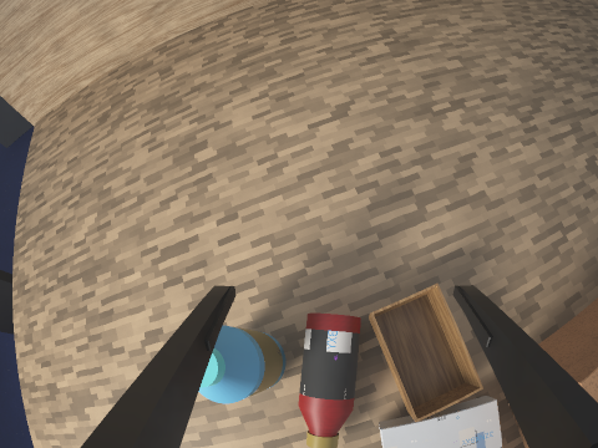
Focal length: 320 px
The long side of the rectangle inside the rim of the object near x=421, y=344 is 10.5 cm.
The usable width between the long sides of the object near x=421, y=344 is 6.4 cm.
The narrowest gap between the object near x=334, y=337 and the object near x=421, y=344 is 0.8 cm.
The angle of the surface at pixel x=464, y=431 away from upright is 90 deg.
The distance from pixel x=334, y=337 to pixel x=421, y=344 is 9.9 cm.
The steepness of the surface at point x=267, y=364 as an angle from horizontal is 90 deg.
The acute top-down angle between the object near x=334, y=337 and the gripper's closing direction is 85 deg.
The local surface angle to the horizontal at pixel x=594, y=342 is 90 deg.
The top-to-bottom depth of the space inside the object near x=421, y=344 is 4.6 cm.
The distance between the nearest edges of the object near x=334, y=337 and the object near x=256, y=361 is 2.2 cm.
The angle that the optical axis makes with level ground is 66 deg.
